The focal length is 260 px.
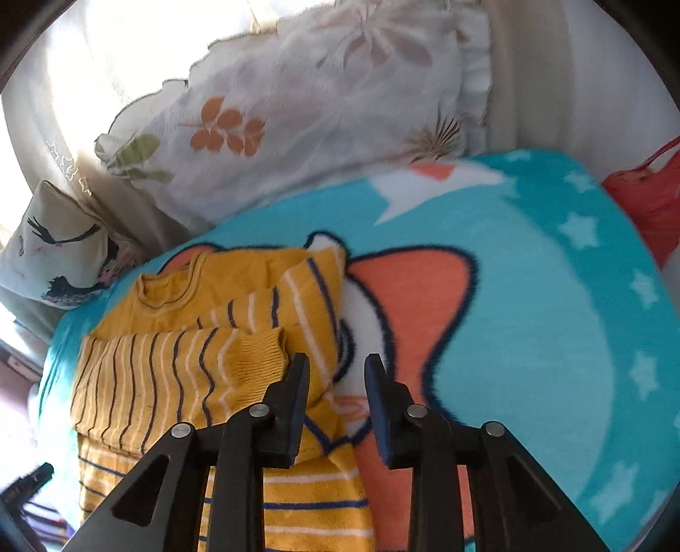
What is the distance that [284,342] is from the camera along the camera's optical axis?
0.560 feet

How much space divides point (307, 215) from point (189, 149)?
157mm

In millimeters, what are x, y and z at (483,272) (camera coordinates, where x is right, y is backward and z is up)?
(120, -191, 11)

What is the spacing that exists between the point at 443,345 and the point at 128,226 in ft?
1.615

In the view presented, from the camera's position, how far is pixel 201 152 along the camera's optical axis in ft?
0.747

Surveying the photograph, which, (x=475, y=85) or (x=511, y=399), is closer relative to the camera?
(x=511, y=399)

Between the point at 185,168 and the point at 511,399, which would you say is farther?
the point at 185,168

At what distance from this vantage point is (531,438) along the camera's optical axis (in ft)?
0.372

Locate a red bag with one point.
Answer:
(650, 200)

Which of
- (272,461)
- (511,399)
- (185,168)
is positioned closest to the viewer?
(272,461)

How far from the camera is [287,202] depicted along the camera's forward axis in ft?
0.993

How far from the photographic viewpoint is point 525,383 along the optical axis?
13.6cm

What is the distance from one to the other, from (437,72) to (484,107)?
0.289ft

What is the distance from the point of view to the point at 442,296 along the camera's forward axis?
19.2cm

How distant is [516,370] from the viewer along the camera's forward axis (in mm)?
143

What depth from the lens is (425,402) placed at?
0.154 meters

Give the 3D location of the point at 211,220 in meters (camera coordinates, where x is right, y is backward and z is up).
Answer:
(-0.176, -0.330, 0.093)

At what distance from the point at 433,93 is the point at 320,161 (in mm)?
150

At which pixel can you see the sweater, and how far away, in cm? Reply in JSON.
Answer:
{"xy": [170, 361], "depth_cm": 20.1}
